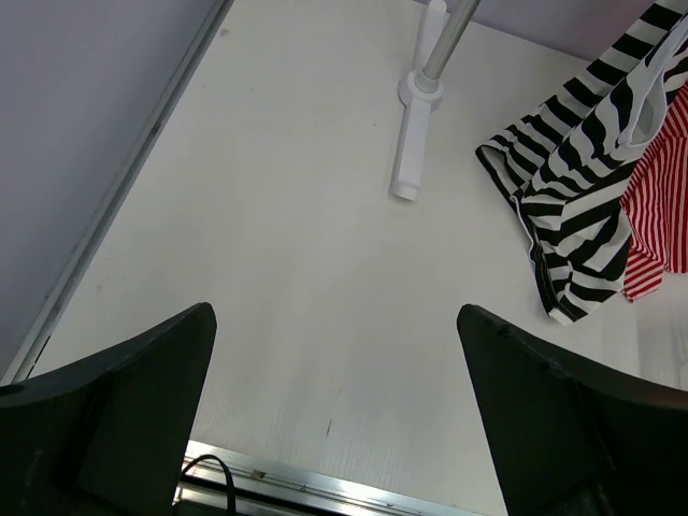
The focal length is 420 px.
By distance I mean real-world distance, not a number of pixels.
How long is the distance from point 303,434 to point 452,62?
566 millimetres

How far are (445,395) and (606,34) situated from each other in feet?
2.061

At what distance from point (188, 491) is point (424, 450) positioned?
22.4cm

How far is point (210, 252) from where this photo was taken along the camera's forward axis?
1.497 ft

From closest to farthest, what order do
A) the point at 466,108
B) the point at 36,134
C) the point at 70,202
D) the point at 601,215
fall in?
1. the point at 36,134
2. the point at 70,202
3. the point at 601,215
4. the point at 466,108

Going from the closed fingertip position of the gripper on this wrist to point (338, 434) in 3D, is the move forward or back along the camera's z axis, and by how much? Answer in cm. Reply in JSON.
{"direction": "forward", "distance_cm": 26.0}

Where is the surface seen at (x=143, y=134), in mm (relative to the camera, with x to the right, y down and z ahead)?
(-252, -158, 518)

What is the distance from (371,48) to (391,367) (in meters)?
0.462

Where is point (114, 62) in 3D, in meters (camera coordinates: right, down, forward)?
(-0.248, -0.214, 0.445)

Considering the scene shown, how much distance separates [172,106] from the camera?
531 mm

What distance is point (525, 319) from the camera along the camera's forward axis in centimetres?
49.4

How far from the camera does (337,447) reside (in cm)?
40.5

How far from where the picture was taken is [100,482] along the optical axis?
0.080m

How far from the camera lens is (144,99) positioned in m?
0.524

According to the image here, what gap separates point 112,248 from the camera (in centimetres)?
43.9

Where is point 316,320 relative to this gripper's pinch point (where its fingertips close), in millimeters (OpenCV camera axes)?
(-29, 44, 299)

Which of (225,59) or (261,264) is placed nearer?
(261,264)

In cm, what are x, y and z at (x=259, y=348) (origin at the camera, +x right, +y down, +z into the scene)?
(-8.8, 8.9, 42.7)

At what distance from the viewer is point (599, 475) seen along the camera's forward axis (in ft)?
0.231

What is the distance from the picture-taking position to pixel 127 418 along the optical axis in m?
0.089

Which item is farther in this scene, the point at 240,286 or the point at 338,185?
the point at 338,185

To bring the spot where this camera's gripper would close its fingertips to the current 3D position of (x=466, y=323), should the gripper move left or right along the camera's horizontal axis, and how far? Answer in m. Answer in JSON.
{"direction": "right", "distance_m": 0.044}

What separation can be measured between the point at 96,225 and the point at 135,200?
0.051 m

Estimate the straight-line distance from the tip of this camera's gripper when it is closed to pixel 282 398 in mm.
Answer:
294

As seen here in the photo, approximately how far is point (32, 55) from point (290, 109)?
0.281 metres

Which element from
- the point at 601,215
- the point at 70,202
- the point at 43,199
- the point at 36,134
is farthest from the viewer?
the point at 601,215
